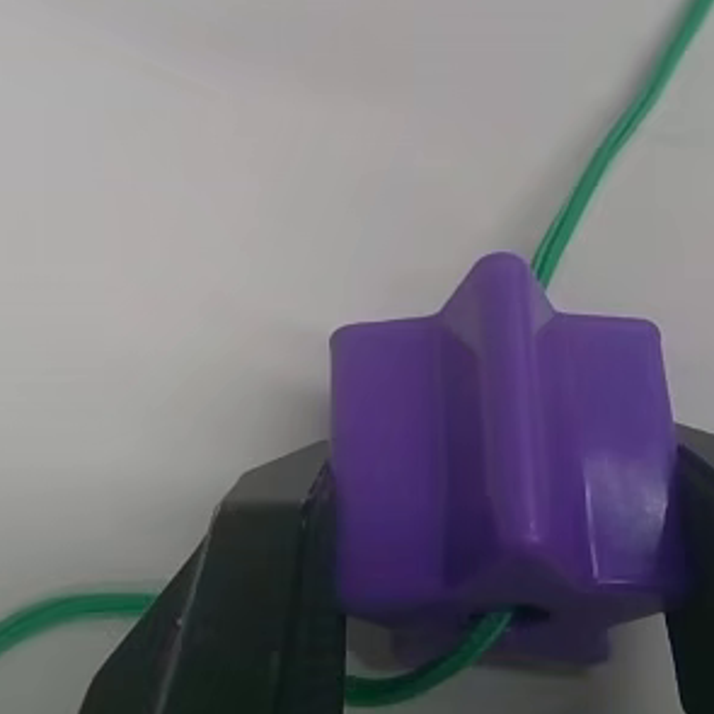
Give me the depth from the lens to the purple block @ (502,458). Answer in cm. 7.6 cm
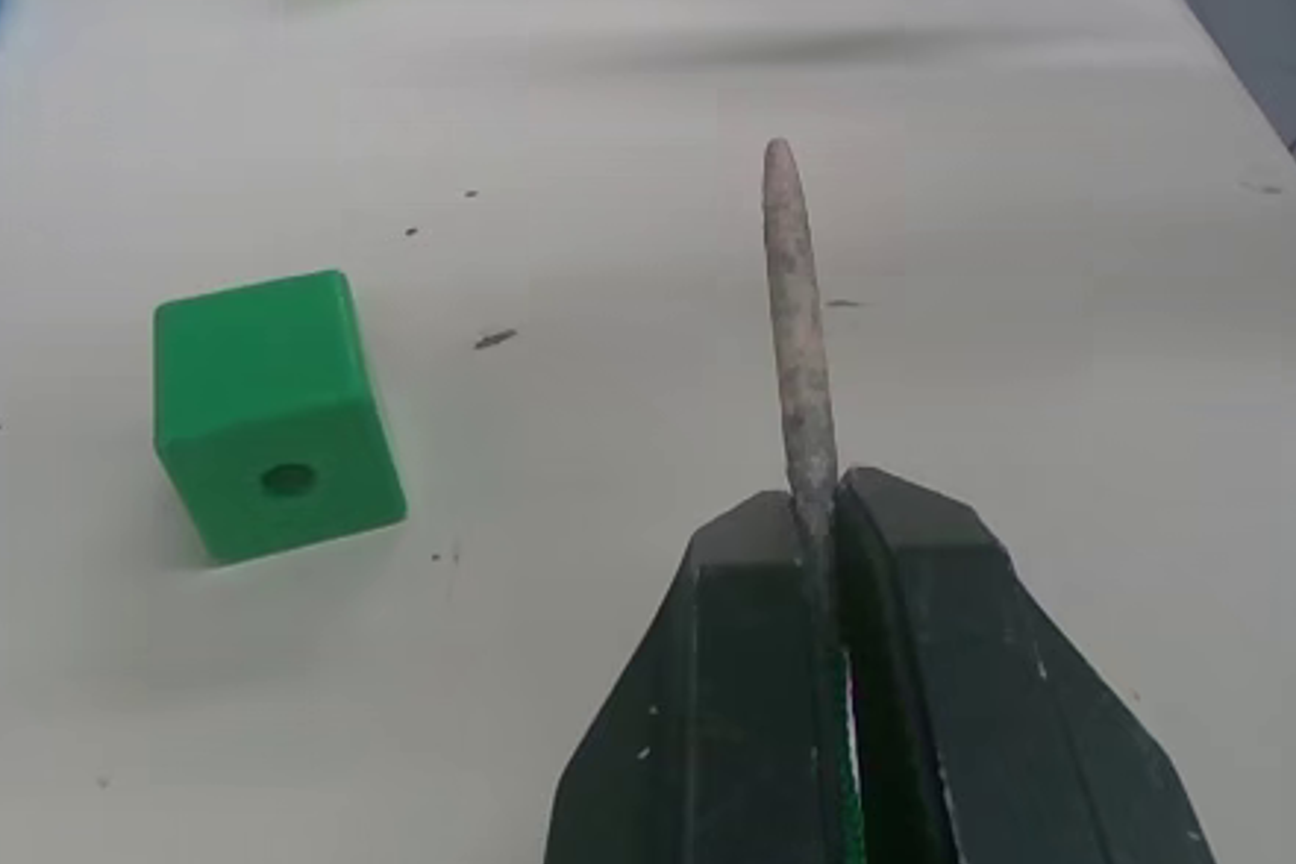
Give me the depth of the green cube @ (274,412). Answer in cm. 15.5 cm
